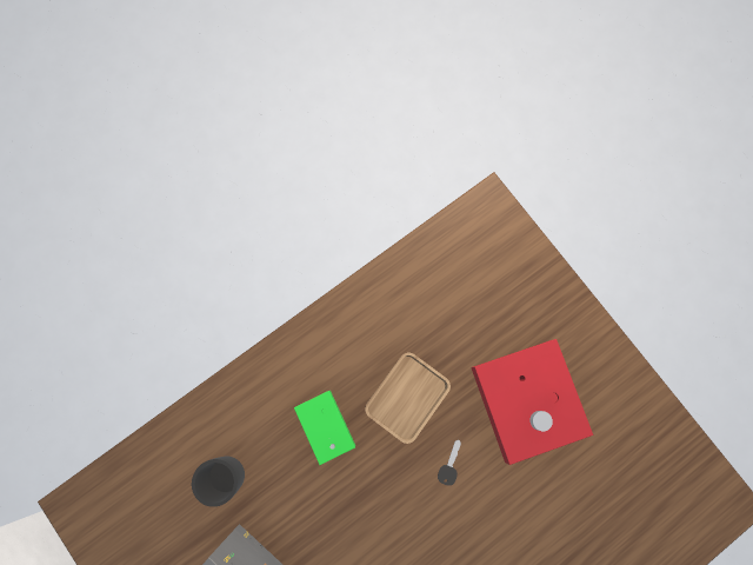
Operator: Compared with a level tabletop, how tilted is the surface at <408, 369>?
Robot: 0°
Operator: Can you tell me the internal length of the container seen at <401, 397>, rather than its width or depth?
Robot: 87 mm
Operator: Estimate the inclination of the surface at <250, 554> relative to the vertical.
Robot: 0°
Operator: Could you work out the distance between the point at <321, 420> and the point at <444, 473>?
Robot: 166 mm
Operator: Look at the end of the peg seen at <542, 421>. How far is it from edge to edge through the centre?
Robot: 24 mm
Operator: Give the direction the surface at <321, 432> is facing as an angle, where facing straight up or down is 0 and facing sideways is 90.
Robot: 0°
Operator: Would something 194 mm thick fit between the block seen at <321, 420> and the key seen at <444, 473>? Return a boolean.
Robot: False
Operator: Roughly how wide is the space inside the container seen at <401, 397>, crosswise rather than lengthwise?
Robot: 65 mm
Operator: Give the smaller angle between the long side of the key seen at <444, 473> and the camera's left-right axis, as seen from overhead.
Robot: 70°
